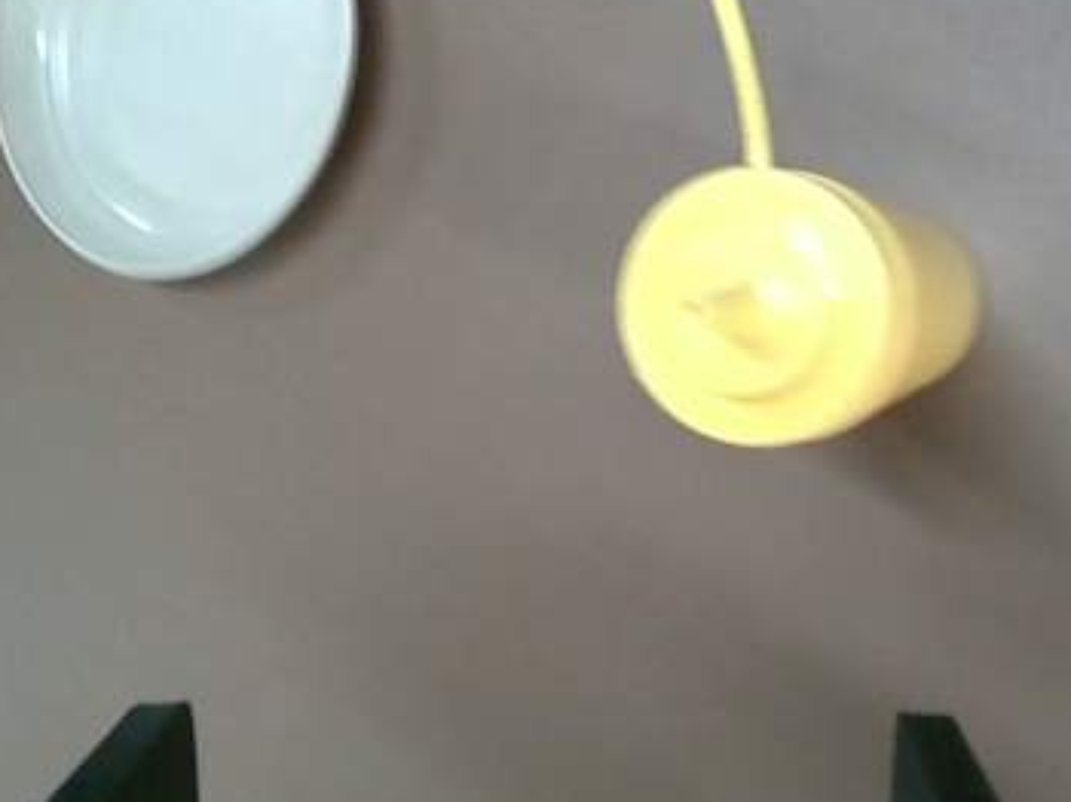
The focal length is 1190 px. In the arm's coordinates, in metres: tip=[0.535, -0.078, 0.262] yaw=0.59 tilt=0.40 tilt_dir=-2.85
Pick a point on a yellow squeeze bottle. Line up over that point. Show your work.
Yellow squeeze bottle: pixel (787, 301)
Where the gripper would land: (886, 471)
Error right in the picture ≈ 0.010 m (measured in the arm's xy plane; from this camera angle, the point appears left of the landing spot)
Error up in the picture ≈ 0.060 m
Picture right, in the arm's axes = (cos(yaw), sin(yaw)) = (cos(0.59), sin(0.59)) = (0.831, 0.556)
Picture up, in the arm's axes = (-sin(yaw), cos(yaw)) = (-0.556, 0.831)
Move = error right * picture right + error up * picture up = 0.010 * (0.831, 0.556) + 0.060 * (-0.556, 0.831) = (-0.025, 0.055) m
Goal = tip + move = (0.535, -0.078) + (-0.025, 0.055) = (0.510, -0.023) m
Distance to move = sqrt((-0.025)^2 + 0.055^2) = 0.060 m
Lined up to begin with (within 0.02 m)? 0.060 >= 0.02, so no
